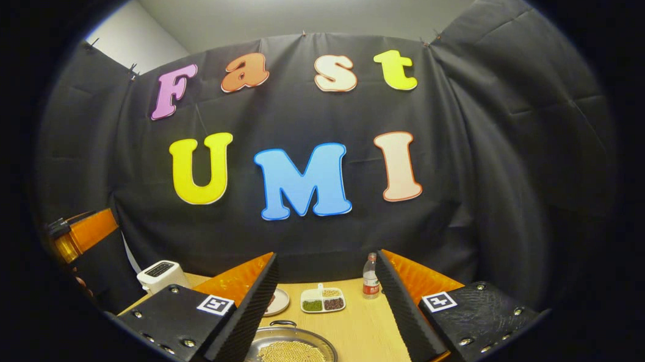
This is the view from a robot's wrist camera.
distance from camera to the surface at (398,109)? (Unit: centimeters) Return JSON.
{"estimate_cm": 75.6}
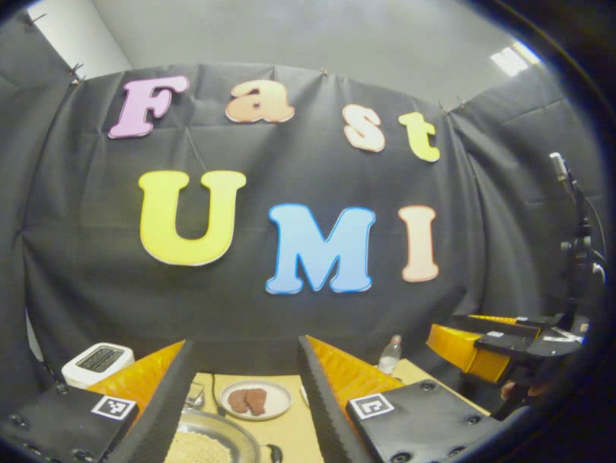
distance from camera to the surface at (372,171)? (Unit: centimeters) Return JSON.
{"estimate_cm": 88.8}
